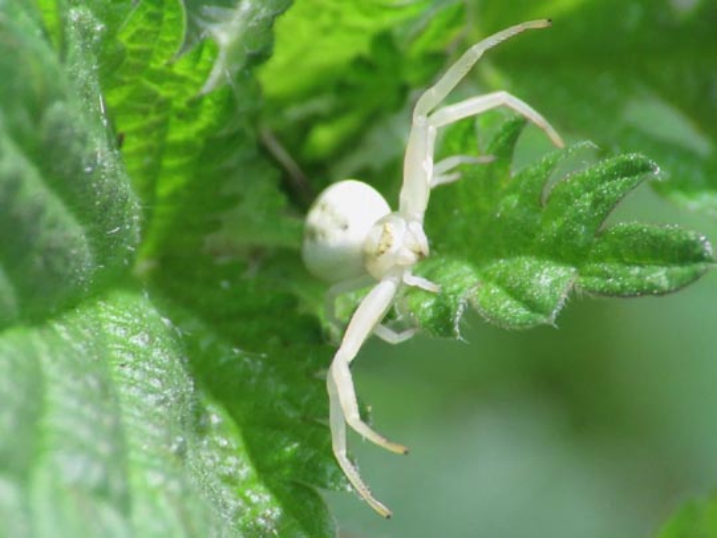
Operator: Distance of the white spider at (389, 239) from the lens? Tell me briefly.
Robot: 8.3 centimeters from the camera.
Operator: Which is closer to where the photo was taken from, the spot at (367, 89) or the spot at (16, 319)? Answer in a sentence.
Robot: The spot at (16, 319) sits closer.
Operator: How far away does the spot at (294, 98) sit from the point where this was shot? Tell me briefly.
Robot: Somewhere near 9.1 centimeters.
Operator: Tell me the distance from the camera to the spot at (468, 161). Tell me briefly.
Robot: Roughly 8.0 centimeters from the viewpoint.
